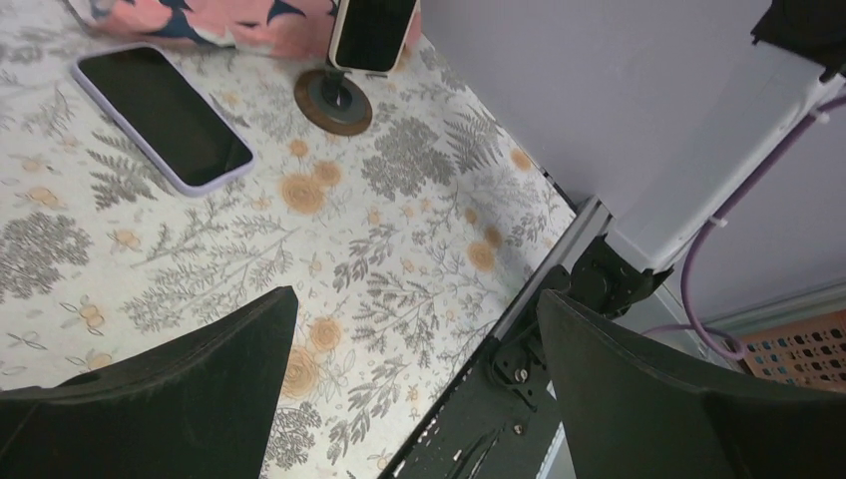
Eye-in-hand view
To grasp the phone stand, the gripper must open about 3.6 inches.
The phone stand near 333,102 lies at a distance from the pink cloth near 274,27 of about 3.7 inches.
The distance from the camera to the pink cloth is 17.6 inches.
